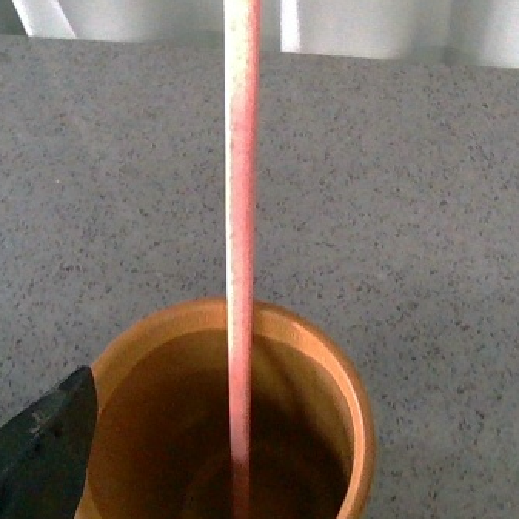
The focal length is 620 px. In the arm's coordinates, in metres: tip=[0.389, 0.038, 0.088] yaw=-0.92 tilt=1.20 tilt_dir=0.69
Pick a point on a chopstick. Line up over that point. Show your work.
Chopstick: at (241, 176)
Spot straight below the gripper: (340, 494)
Offset right in the image ≈ -0.020 m
Offset up in the image ≈ 0.059 m
Image right, in the arm's axes = (cos(yaw), sin(yaw)) = (cos(-0.92), sin(-0.92)) = (0.606, -0.796)
Image up, in the arm's axes = (-sin(yaw), cos(yaw)) = (0.796, 0.606)
Move = offset right × image right + offset up × image up = -0.020 × (0.606, -0.796) + 0.059 × (0.796, 0.606) = (0.035, 0.052) m
Target = tip + move = (0.389, 0.038) + (0.035, 0.052) = (0.424, 0.090) m
Distance to move = √(0.035² + 0.052²) = 0.063 m
Lined up before the move (within 0.02 m)? 0.063 ≥ 0.02, so no
